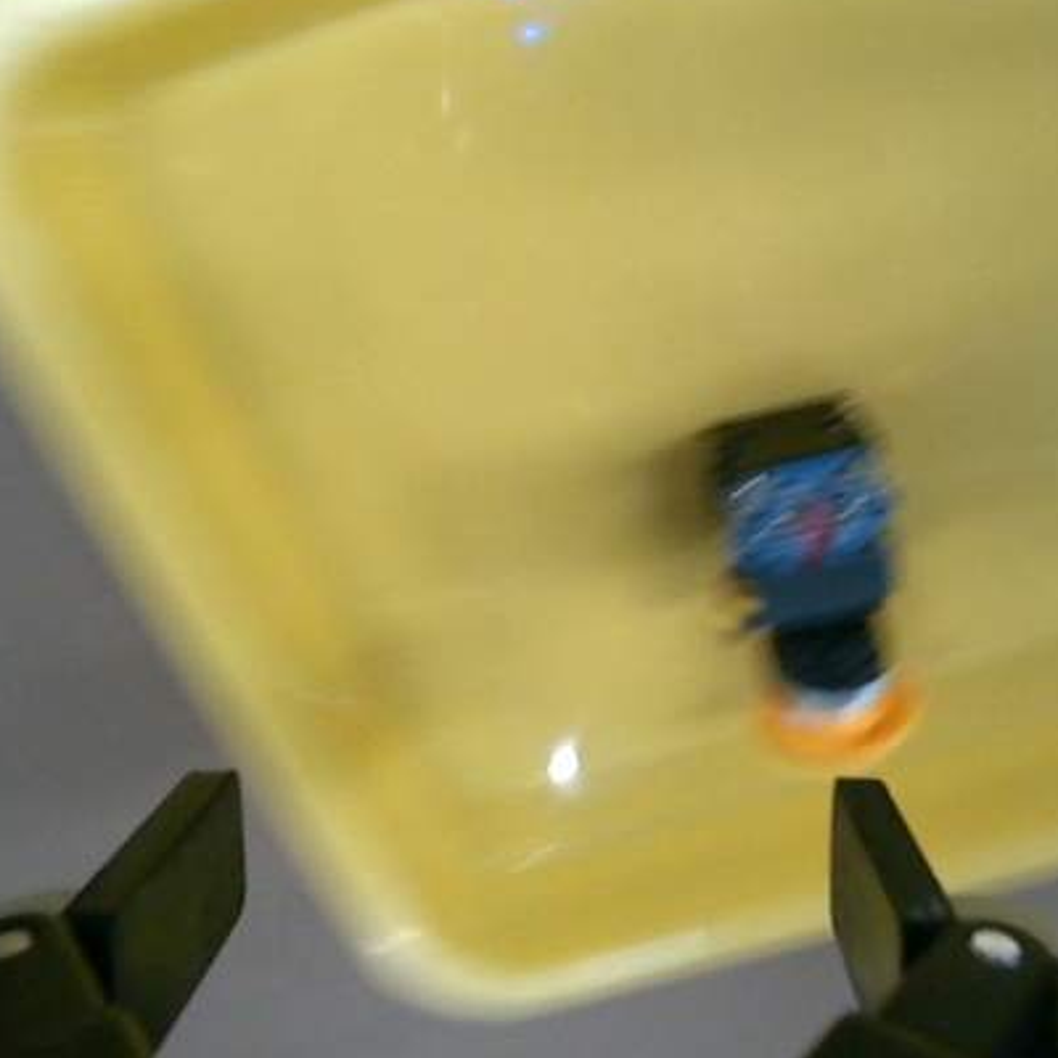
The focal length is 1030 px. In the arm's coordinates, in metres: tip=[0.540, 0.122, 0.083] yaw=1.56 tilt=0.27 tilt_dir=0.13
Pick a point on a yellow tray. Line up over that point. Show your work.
Yellow tray: pixel (485, 149)
Where the gripper would land: (554, 548)
Error right in the picture ≈ -0.011 m
Error up in the picture ≈ 0.093 m
Picture right, in the arm's axes = (cos(yaw), sin(yaw)) = (cos(1.56), sin(1.56)) = (0.011, 1.000)
Picture up, in the arm's axes = (-sin(yaw), cos(yaw)) = (-1.000, 0.011)
Move = error right × picture right + error up × picture up = -0.011 × (0.011, 1.000) + 0.093 × (-1.000, 0.011) = (-0.093, -0.010) m
Goal = tip + move = (0.540, 0.122) + (-0.093, -0.010) = (0.447, 0.112) m
Length of the move = √((-0.093)² + (-0.010)²) = 0.094 m
Lined up already (within 0.02 m)? 0.094 ≥ 0.02, so no
